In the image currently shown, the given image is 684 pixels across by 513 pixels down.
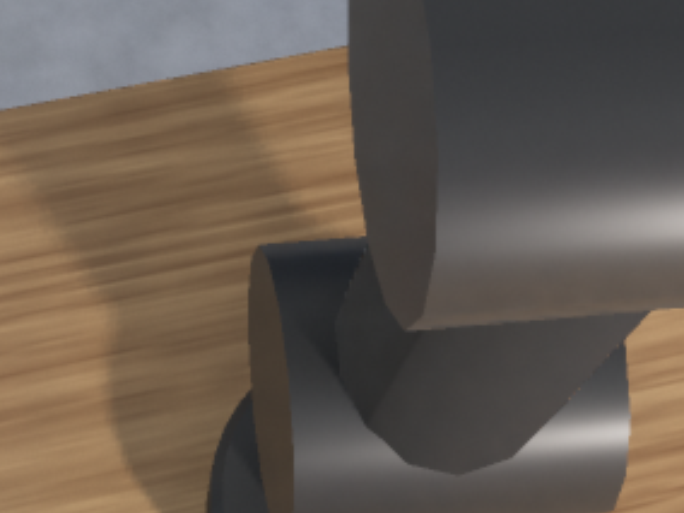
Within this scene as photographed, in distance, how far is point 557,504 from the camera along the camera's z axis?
68.4 cm

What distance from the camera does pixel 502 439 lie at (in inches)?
24.71

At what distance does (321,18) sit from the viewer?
1.948m

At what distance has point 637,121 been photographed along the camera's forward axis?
426 millimetres

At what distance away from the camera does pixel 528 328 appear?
20.51 inches

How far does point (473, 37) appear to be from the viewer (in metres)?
0.420

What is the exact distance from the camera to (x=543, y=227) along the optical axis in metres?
0.431

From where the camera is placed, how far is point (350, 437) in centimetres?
65.3
